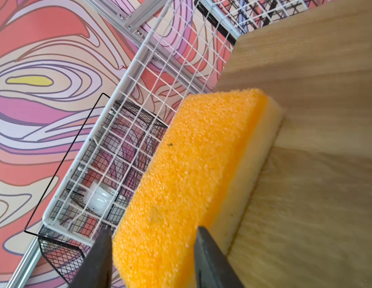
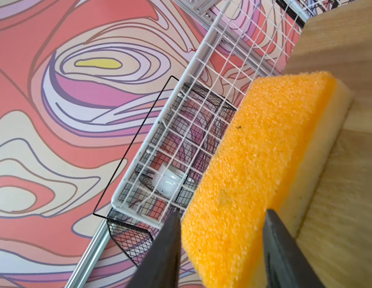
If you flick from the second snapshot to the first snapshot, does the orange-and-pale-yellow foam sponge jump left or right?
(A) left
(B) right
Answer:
A
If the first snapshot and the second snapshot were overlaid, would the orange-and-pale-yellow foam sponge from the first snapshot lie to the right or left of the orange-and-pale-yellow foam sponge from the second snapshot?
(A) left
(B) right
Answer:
A
